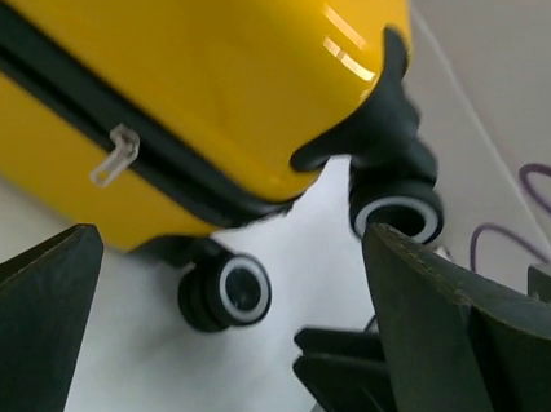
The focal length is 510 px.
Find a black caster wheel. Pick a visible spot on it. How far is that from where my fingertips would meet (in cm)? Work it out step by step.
Where the fingertips would meet: at (229, 232), depth ≈ 14.9 cm
Black caster wheel: at (408, 206), depth ≈ 28.0 cm
Forward = object depth - fingertip depth = 28.0 - 14.9 = 13.1 cm
Right of the fingertips ≈ 9.4 cm
Down from the fingertips ≈ -0.1 cm
Distance = sqrt(forward^2 + right^2 + down^2) = sqrt(13.1^2 + 9.4^2 + (-0.1)^2) = 16.1 cm
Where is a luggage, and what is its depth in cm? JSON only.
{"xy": [155, 40], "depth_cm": 22.0}
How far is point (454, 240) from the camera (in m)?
0.738
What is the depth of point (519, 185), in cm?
66.6
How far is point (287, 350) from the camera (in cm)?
44.1
